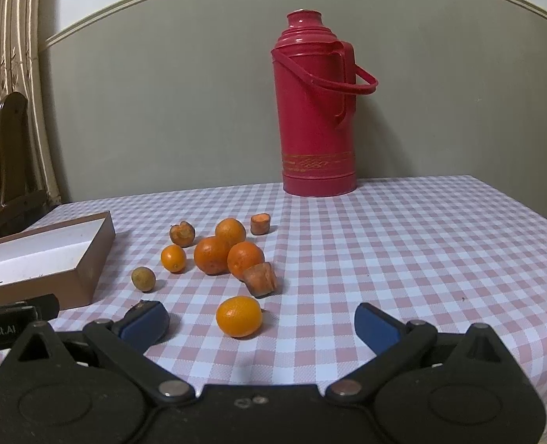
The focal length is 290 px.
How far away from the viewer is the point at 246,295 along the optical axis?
0.275m

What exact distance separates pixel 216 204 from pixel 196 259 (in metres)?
0.258

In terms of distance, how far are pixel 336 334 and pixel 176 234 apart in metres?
0.254

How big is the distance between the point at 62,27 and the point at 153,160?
0.598 metres

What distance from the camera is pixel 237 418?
0.046 m

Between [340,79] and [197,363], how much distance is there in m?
0.489

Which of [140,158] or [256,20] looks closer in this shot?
[256,20]

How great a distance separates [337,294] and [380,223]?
185 mm

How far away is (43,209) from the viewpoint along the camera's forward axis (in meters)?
0.692

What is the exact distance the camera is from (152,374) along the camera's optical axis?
0.058 meters

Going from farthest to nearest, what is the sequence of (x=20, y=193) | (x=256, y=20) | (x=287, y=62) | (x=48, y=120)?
(x=48, y=120) > (x=20, y=193) > (x=256, y=20) > (x=287, y=62)

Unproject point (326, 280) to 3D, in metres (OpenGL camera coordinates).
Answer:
(0.053, -0.058, -0.284)

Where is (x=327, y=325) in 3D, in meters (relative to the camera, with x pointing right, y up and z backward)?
(0.044, -0.083, -0.222)

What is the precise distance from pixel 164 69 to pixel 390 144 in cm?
57.0

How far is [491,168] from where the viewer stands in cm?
60.5

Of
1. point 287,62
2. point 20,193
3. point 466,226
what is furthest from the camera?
point 20,193

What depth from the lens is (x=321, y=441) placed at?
1.60 inches

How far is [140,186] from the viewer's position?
2.385 ft

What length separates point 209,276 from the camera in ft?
1.021

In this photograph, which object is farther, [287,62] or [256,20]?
[256,20]

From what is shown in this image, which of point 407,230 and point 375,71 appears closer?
point 407,230

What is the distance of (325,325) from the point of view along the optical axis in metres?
0.222

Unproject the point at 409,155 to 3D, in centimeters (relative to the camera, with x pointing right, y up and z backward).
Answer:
(32.3, 15.9, -62.9)
